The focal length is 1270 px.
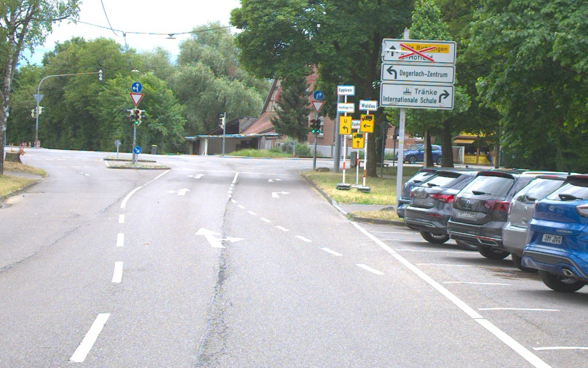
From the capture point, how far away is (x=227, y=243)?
21991 mm

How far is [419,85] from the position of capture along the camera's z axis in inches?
1187

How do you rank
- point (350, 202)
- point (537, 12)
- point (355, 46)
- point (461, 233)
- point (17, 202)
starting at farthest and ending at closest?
point (355, 46), point (350, 202), point (17, 202), point (537, 12), point (461, 233)

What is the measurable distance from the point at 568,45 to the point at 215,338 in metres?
16.9

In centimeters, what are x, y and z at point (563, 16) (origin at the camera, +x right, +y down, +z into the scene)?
(587, -361, 2755)

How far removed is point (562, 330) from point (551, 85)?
20806 millimetres

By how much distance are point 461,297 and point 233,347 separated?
4.25 m

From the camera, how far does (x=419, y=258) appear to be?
1902 cm

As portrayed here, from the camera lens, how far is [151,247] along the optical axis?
2121 centimetres

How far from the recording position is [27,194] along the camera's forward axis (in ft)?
125

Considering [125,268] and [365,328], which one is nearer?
[365,328]

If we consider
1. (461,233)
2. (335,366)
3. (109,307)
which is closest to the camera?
(335,366)

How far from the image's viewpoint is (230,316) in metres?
12.4

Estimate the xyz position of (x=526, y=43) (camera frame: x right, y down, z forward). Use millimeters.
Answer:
(5658, -3392, 30844)

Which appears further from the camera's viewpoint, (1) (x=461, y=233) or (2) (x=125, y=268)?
(1) (x=461, y=233)

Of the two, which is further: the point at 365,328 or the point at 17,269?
the point at 17,269

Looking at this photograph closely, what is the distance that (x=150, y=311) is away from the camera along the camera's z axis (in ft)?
42.1

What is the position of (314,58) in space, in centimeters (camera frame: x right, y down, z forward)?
(91, -544, 5548)

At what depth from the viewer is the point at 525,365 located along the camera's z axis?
31.2ft

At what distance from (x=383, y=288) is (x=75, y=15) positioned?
1302 inches

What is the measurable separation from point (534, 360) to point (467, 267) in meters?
8.36

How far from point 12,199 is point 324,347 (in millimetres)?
26648

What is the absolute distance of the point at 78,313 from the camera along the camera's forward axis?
1277 cm
